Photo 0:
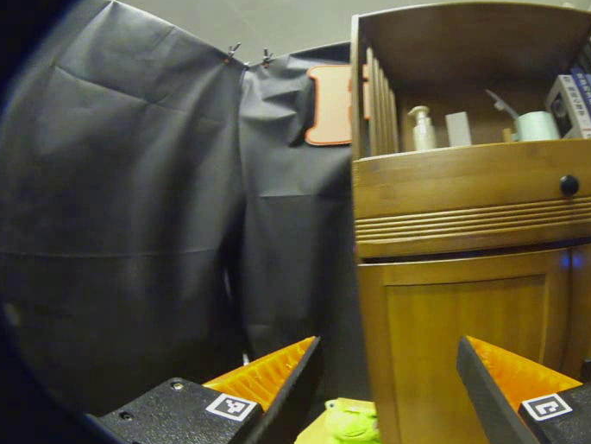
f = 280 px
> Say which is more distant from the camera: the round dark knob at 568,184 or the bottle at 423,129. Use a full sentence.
Of the pair the round dark knob at 568,184 and the bottle at 423,129, the one farther out is the bottle.
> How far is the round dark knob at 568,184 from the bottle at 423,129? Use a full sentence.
The estimated distance from the bottle at 423,129 to the round dark knob at 568,184 is 38.8 cm.
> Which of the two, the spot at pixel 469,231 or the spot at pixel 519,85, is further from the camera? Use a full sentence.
Of the pair the spot at pixel 469,231 and the spot at pixel 519,85, the one farther out is the spot at pixel 519,85.
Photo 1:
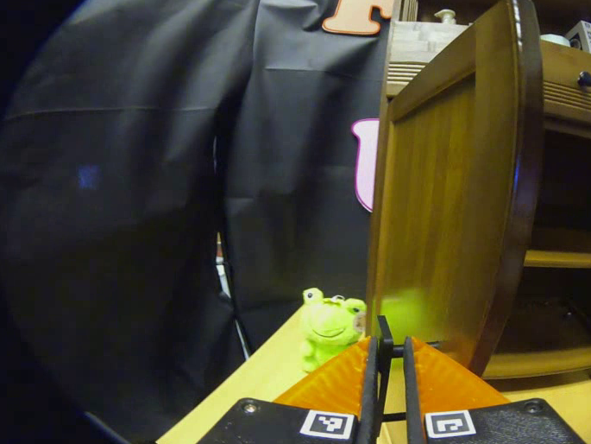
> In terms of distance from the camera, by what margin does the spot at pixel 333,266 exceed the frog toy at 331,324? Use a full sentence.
The spot at pixel 333,266 sits deeper in the scene than the frog toy at 331,324, by 26.0 cm.
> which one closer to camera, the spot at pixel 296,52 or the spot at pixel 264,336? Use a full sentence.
Between the spot at pixel 296,52 and the spot at pixel 264,336, the one more in the foreground is the spot at pixel 296,52.
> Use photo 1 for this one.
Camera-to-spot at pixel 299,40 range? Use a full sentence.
The spot at pixel 299,40 is at a depth of 60.4 cm.
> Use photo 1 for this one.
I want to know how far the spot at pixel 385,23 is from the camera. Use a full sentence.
Relative to the camera, the spot at pixel 385,23 sits at a depth of 58.0 cm.
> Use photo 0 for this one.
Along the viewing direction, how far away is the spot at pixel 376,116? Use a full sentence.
The image puts the spot at pixel 376,116 at a depth of 50.9 cm.
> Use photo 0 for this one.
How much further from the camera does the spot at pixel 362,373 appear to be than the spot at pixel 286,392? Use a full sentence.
Subtracting the depth of the spot at pixel 286,392 from that of the spot at pixel 362,373 gives 56.0 cm.
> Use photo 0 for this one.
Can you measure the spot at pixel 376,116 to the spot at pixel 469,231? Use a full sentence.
The spot at pixel 376,116 and the spot at pixel 469,231 are 36.1 cm apart.
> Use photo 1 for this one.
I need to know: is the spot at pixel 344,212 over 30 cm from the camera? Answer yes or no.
yes
